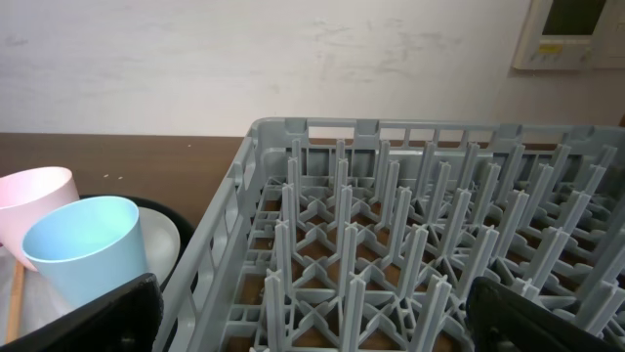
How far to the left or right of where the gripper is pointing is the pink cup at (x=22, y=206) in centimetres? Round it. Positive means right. -24
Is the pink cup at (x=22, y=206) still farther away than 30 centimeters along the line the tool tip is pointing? no
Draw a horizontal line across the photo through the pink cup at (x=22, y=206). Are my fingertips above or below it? below
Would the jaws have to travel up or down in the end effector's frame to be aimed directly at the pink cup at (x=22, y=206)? down
